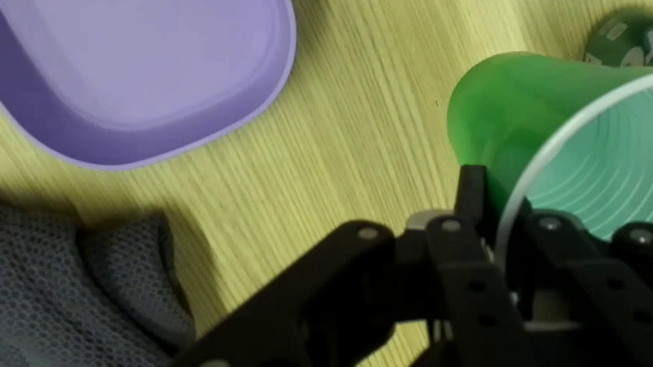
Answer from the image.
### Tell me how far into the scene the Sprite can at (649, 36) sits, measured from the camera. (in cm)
25.2

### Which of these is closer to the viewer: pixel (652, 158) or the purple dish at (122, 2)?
pixel (652, 158)

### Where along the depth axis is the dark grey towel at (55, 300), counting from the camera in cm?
34.7

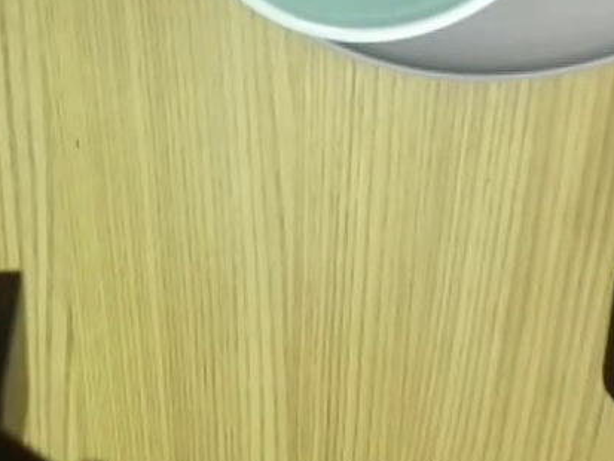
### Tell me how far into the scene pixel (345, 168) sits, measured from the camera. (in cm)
41.1

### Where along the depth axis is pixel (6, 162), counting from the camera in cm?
38.5

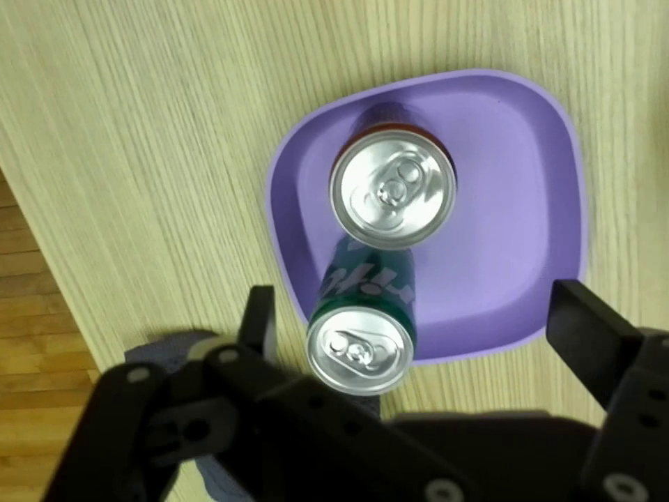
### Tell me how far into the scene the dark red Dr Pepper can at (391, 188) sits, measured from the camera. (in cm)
22.3

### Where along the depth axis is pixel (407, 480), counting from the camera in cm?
7.3

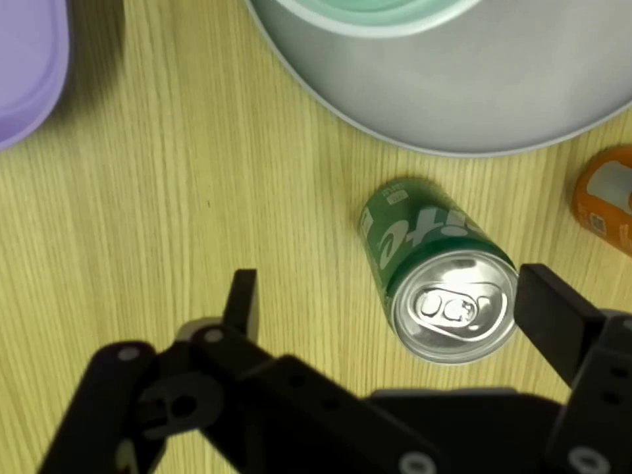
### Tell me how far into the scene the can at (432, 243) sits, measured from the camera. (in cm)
20.0

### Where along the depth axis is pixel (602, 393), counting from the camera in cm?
9.1

